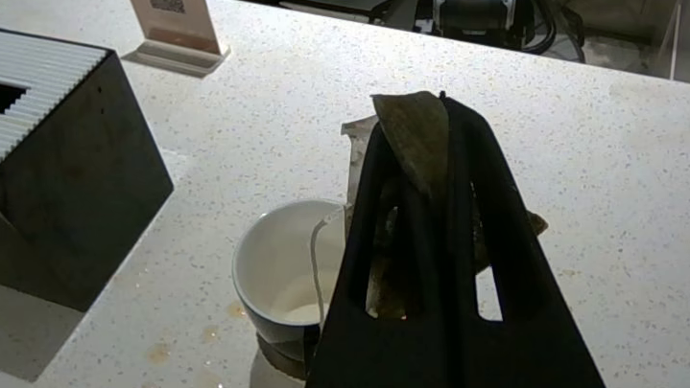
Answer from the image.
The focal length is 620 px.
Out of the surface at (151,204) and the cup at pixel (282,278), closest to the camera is the cup at pixel (282,278).
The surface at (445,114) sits 11 centimetres from the camera.
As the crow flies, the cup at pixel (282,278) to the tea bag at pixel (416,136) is 30 centimetres.
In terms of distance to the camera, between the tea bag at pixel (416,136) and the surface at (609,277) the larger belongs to the surface at (609,277).
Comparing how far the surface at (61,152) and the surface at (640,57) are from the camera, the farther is the surface at (640,57).
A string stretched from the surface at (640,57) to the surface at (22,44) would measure 170 centimetres.
